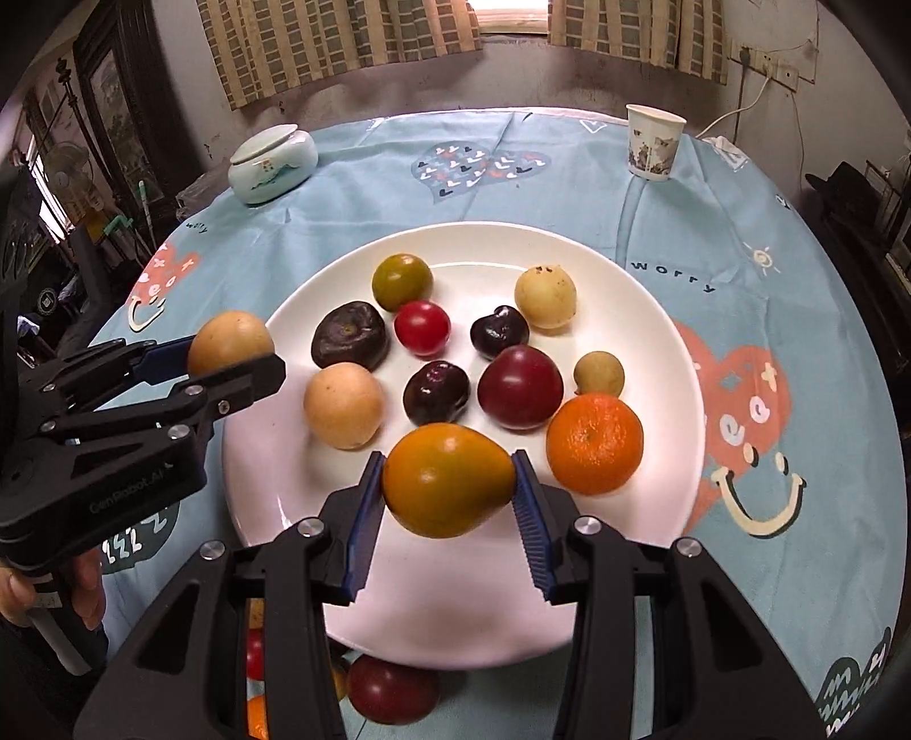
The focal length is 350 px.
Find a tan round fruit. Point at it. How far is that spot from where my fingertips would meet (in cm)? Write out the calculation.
Where the fingertips would meet: pixel (453, 468), depth ≈ 12.9 cm
Tan round fruit: pixel (343, 399), depth ≈ 16.7 cm
Forward = object depth − fingertip depth = 16.7 − 12.9 = 3.8 cm
Right of the fingertips ≈ -5.4 cm
Down from the fingertips ≈ -2.3 cm
Total distance = √(forward² + right² + down²) = √(3.8² + (-5.4)² + (-2.3)²) = 7.0 cm
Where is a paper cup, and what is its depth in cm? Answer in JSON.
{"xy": [656, 132], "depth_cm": 26.2}
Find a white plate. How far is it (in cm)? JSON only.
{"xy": [450, 605], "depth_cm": 13.1}
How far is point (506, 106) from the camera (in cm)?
80.5
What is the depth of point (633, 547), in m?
0.070
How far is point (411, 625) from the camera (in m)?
0.121
